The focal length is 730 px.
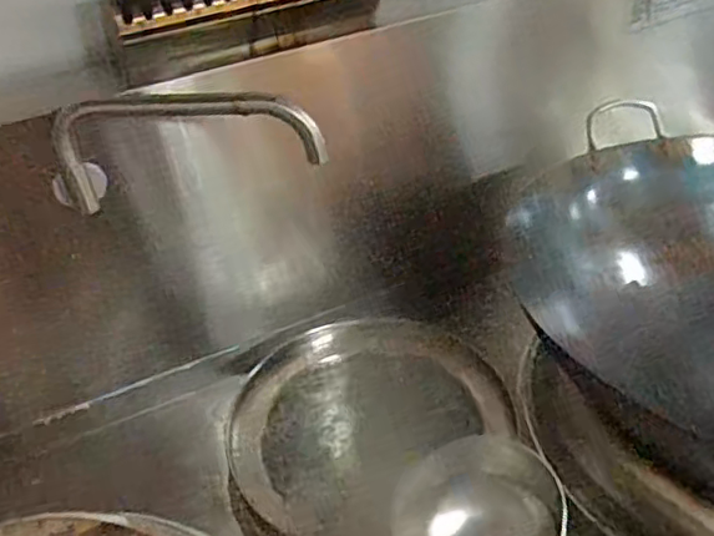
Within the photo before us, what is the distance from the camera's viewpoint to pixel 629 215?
0.929 m

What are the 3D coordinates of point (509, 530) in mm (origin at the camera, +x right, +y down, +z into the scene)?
(107, 184, 515)

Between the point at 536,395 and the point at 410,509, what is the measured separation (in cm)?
32.5

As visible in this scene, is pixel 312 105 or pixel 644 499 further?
pixel 312 105

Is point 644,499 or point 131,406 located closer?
point 644,499

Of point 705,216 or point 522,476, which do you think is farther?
point 705,216

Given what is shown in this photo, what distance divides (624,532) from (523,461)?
253mm

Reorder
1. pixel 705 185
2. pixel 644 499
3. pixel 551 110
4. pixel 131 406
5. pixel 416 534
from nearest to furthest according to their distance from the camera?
pixel 416 534 → pixel 644 499 → pixel 705 185 → pixel 131 406 → pixel 551 110

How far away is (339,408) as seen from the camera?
0.823 meters

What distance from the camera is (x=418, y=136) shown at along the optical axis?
2.102 meters

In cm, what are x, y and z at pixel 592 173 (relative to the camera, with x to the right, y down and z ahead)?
(28.3, -11.3, 88.2)

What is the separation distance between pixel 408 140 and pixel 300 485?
58.92 inches

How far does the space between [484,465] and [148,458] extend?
1.998 ft

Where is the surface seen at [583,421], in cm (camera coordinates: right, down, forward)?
(22.8, 15.5, 73.9)

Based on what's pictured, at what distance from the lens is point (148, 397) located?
39.85 inches

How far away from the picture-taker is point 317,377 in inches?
34.05

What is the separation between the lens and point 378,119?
206.3 centimetres

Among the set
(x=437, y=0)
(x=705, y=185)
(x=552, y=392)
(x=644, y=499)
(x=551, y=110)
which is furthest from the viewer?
(x=551, y=110)

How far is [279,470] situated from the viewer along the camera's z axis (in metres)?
0.758

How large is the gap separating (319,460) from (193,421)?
0.994ft

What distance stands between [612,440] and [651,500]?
6.5cm

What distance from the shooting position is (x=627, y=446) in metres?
0.703

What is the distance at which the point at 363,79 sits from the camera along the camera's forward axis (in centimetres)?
201.7
